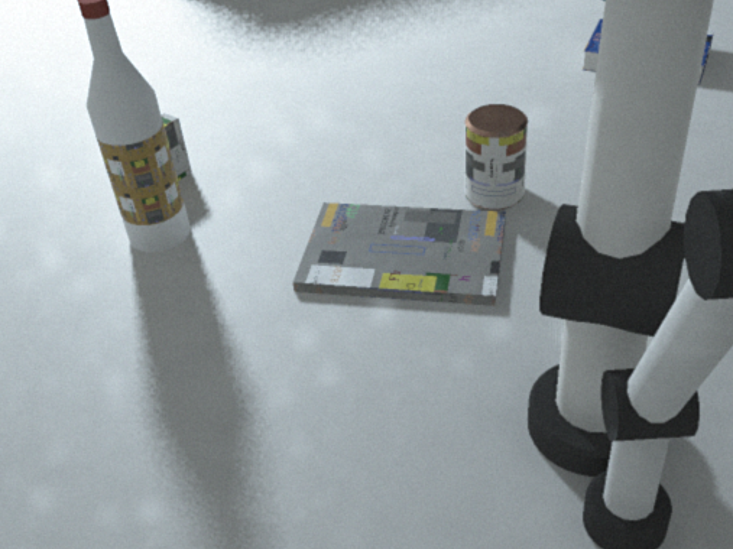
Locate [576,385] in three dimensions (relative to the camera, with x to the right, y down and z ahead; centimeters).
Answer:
(17.8, 9.4, 74.1)

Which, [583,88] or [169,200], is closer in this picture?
[169,200]

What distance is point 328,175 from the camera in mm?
1171

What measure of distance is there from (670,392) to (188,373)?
0.515 metres

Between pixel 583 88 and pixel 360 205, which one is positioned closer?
pixel 360 205

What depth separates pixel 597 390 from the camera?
0.732m

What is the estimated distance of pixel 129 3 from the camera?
1667 mm

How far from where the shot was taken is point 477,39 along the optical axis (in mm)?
1447

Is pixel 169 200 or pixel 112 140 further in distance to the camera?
pixel 169 200

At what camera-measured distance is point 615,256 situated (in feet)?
2.126

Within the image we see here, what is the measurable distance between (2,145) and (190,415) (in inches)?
25.55

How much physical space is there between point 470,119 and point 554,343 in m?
0.298

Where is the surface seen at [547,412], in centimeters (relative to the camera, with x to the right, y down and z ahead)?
(16.2, 12.4, 78.6)

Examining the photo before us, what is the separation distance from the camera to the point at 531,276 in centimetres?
98.4

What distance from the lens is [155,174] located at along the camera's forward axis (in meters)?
1.010

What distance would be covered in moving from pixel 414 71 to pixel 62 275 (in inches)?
24.80

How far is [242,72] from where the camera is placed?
1417mm

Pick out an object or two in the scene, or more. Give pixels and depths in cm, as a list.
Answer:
- can (496, 156): 103.1 cm
- book (404, 253): 101.1 cm
- bottle (132, 136): 97.1 cm
